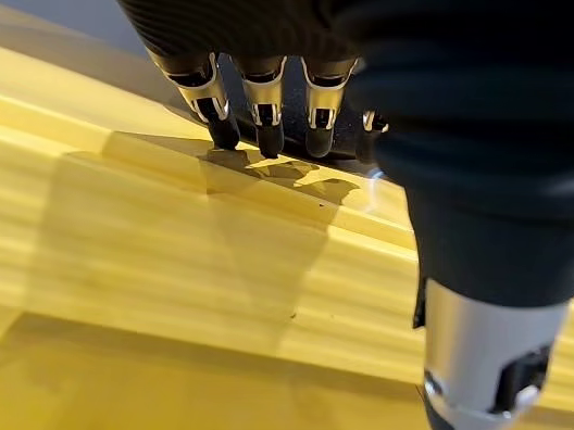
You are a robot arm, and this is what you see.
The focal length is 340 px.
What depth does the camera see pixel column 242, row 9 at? ~7.2 cm.
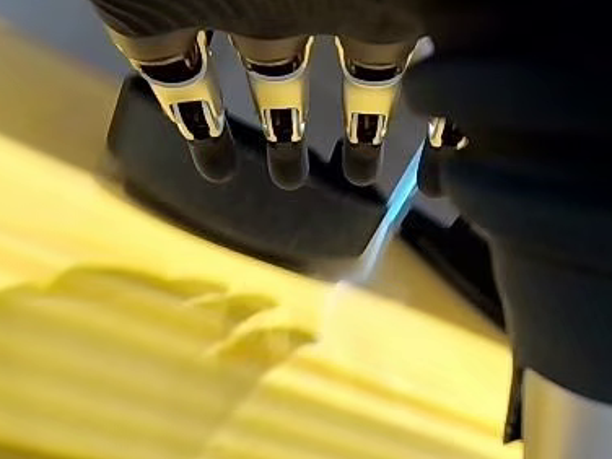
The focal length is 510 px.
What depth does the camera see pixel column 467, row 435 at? ~17.3 cm.
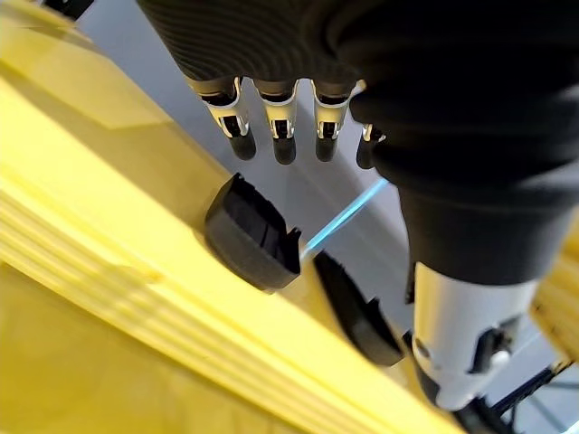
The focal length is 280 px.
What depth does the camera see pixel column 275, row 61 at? ~7.9 cm.
